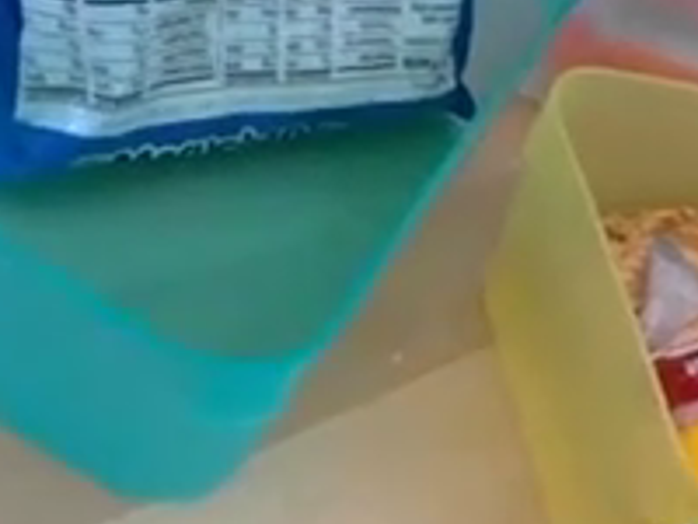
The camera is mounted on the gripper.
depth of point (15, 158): 0.29 meters
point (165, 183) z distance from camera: 0.31 meters
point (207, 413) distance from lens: 0.21 meters
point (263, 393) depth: 0.21 meters
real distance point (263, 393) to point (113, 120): 0.10 meters
